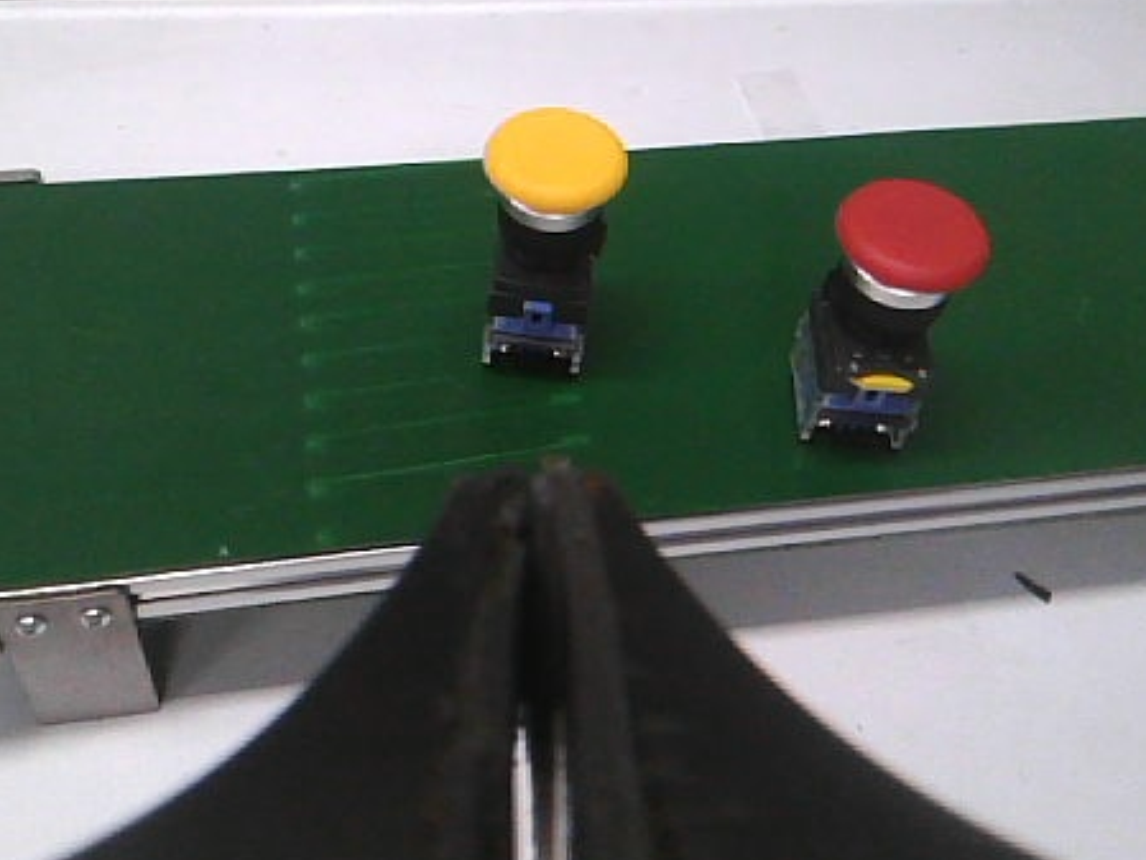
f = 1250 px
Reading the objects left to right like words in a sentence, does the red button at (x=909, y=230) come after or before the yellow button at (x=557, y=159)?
After
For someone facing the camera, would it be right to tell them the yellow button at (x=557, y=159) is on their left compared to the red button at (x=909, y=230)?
No
